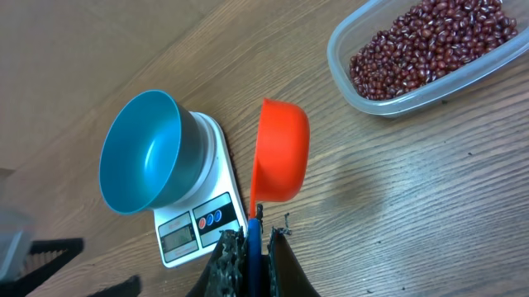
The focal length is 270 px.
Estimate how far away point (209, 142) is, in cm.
37.5
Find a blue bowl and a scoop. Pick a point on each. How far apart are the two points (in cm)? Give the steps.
Blue bowl: at (151, 161), depth ≈ 42.6 cm
Scoop: at (283, 131), depth ≈ 12.5 cm
Gap across the image ≈ 18.8 cm
Depth gap = 42.6 - 12.5 = 30.1 cm
Total distance = √(gap across the image² + depth gap²) = √(18.8² + 30.1²) = 35.5 cm
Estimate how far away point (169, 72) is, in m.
0.544
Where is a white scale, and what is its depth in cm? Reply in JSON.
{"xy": [207, 213], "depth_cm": 36.6}
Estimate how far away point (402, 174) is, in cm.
27.4
